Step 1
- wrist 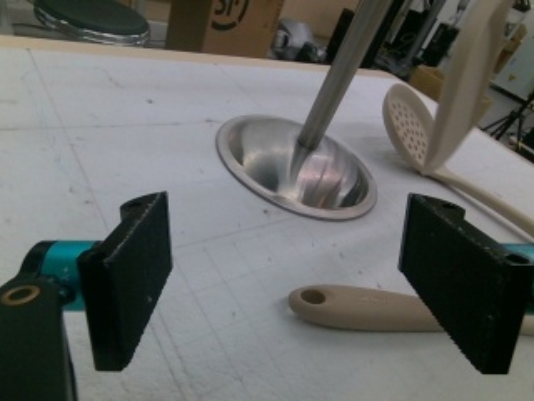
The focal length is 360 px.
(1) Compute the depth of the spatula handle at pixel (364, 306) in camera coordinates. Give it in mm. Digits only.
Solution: 197
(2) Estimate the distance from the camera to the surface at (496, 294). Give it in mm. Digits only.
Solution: 69
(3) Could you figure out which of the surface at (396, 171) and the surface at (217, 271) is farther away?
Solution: surface at (396, 171)
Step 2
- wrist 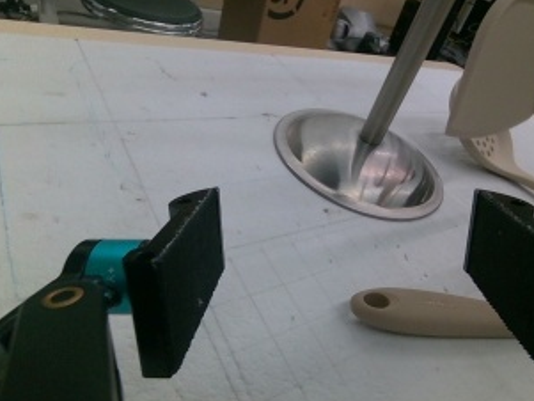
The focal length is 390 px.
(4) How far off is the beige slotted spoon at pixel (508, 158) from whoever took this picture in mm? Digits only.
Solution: 376
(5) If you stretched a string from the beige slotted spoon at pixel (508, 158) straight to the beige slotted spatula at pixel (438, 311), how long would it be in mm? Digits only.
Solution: 267
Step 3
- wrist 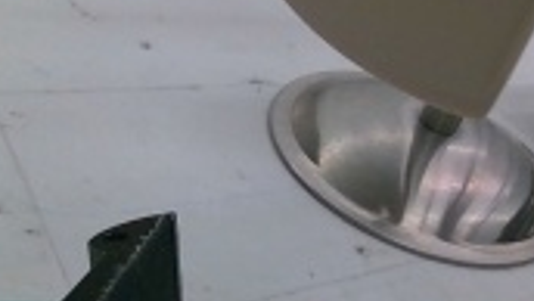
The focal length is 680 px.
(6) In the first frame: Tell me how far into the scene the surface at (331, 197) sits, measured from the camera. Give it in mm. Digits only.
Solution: 293
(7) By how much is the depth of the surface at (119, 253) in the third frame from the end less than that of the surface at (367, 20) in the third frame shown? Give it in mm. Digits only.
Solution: 196
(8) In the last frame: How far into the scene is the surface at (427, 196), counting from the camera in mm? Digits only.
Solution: 285
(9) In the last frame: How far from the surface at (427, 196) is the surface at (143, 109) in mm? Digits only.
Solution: 125
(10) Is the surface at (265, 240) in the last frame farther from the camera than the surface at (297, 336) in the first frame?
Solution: yes
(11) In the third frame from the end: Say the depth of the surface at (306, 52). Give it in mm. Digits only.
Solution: 2554
